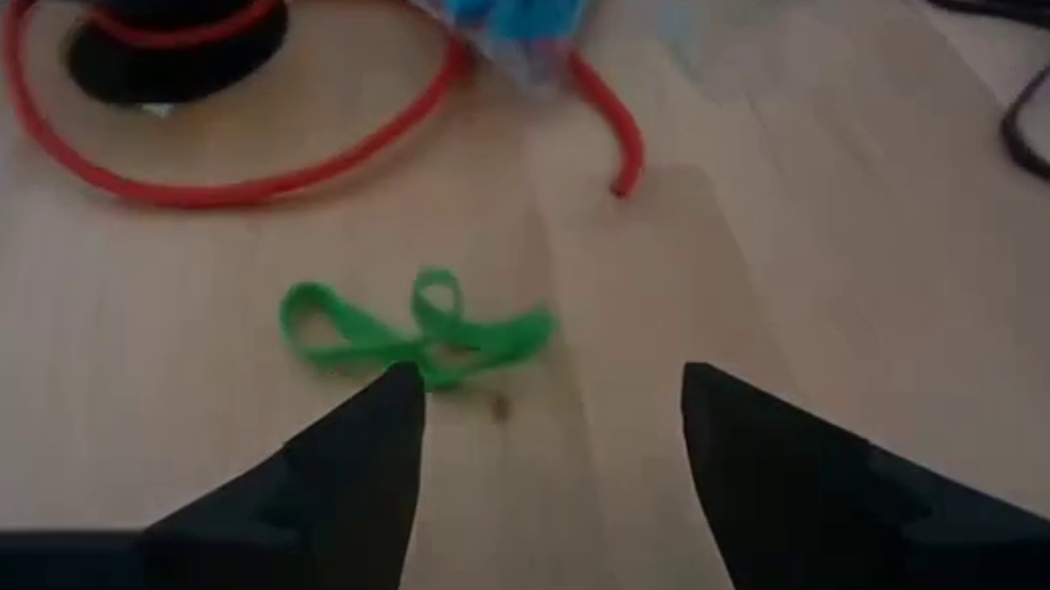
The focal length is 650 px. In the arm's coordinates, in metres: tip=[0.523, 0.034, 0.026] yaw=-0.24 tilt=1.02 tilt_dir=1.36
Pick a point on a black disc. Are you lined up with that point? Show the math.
Black disc: at (171, 71)
Going straight down, the gripper lands at: (559, 438)
Gap right in the picture ~ -0.105 m
Gap up in the picture ~ 0.107 m
Picture right, in the arm's axes = (cos(yaw), sin(yaw)) = (cos(-0.24), sin(-0.24)) = (0.971, -0.238)
Picture up, in the arm's axes = (-sin(yaw), cos(yaw)) = (0.238, 0.971)
Move = gap right * picture right + gap up * picture up = -0.105 * (0.971, -0.238) + 0.107 * (0.238, 0.971) = (-0.076, 0.129) m
Target = tip + move = (0.523, 0.034) + (-0.076, 0.129) = (0.447, 0.163) m
Length of the move = sqrt((-0.076)**2 + 0.129**2) = 0.150 m
Lined up (within 0.02 m)? 0.150 >= 0.02, so no
